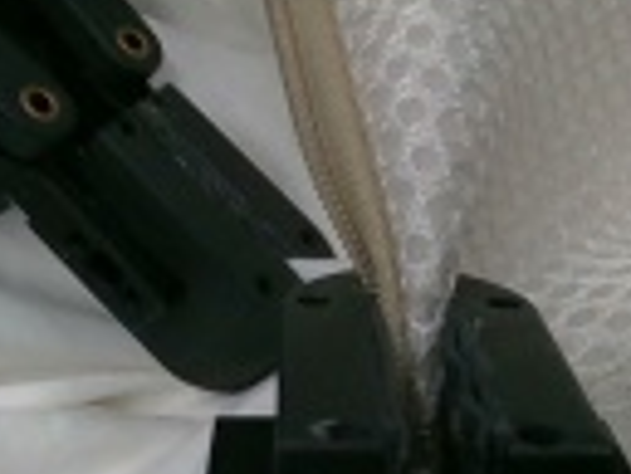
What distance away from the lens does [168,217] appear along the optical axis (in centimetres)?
16.6

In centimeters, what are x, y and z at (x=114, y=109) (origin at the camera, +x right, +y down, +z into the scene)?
(-3.2, -2.0, 17.1)

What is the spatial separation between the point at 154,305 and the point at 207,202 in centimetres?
2.0

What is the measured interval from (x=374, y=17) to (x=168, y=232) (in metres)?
0.05

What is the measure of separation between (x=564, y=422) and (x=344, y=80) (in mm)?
75

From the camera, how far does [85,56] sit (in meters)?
0.17

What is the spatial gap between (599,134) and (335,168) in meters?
0.06

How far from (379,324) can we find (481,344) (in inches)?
0.44

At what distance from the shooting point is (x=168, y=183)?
0.17m

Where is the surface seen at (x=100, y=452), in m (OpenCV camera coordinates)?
(-0.043, 0.043, 0.212)

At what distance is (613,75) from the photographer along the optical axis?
7.15 inches

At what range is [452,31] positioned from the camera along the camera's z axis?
136 mm

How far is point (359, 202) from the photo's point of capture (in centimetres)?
13.1

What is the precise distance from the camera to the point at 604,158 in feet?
0.59

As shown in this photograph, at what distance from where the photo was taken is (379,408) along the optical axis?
0.08 metres

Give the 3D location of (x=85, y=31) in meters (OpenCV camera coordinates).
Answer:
(-0.036, -0.032, 0.165)

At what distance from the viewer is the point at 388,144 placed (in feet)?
0.42
